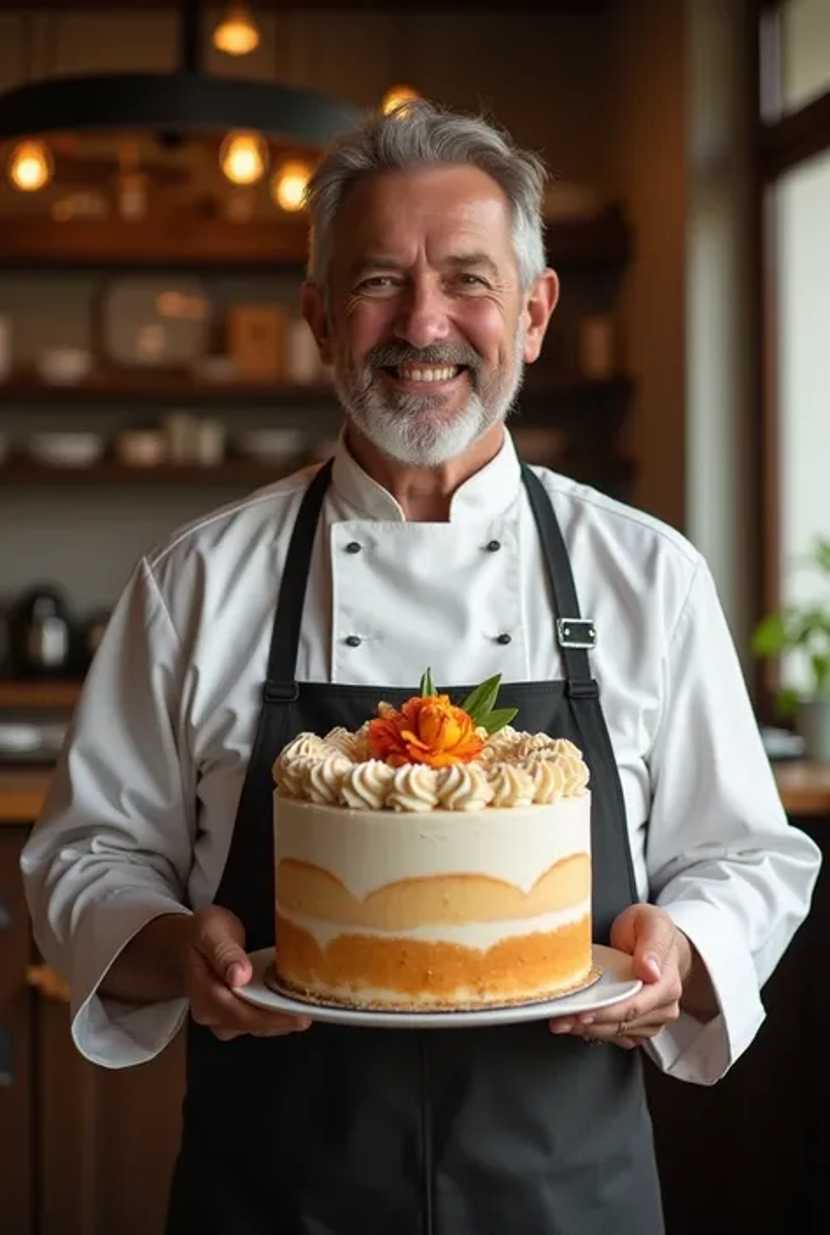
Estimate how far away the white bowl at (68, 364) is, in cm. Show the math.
Edge pixels: (37, 366), (92, 366)
Real size ~ 18.6 cm
Size in pixels = 92 - 37 = 55 px
Focal length ~ 1740 px
Depth = focal length * real size / size in pixels = 1740 * 18.6 / 55 = 588.4 cm
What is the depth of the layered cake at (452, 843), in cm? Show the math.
Edge pixels: (427, 676), (427, 1010)
Real size ~ 27.3 cm
Size in pixels = 1010 - 676 = 334 px
Depth = focal length * real size / size in pixels = 1740 * 27.3 / 334 = 142.2 cm
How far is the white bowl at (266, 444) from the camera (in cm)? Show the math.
Edge pixels: (235, 446), (305, 446)
Real size ~ 23.4 cm
Size in pixels = 305 - 235 = 70 px
Depth = focal length * real size / size in pixels = 1740 * 23.4 / 70 = 581.7 cm
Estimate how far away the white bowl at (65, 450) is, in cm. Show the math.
Edge pixels: (26, 450), (104, 450)
Real size ~ 26.1 cm
Size in pixels = 104 - 26 = 78 px
Depth = focal length * real size / size in pixels = 1740 * 26.1 / 78 = 582.2 cm
